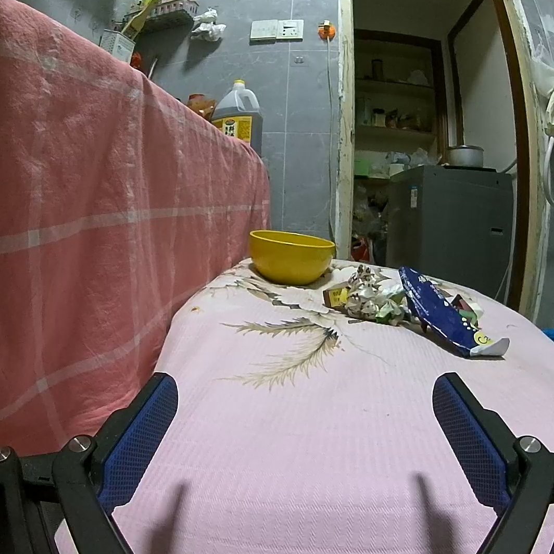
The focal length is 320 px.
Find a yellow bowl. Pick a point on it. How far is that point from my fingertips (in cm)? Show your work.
Where the fingertips would meet: pixel (300, 369), depth ≈ 13.1 cm
Yellow bowl: pixel (287, 258), depth ≈ 45.7 cm
Ahead = object depth − fingertip depth = 45.7 − 13.1 = 32.6 cm
Right of the fingertips ≈ -2.0 cm
Down from the fingertips ≈ -7.5 cm
Straight-line distance = √(ahead² + right² + down²) = √(32.6² + (-2.0)² + (-7.5)²) = 33.5 cm
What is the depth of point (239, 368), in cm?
22.6
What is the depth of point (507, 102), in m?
1.155
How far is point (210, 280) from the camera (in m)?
0.450
